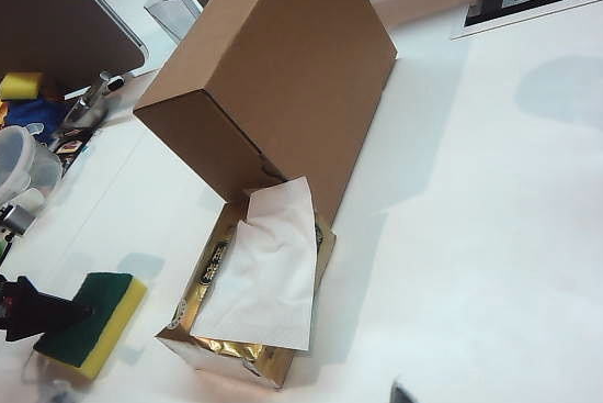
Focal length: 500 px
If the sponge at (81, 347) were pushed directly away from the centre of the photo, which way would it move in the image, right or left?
left
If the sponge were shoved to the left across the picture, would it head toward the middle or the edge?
the edge
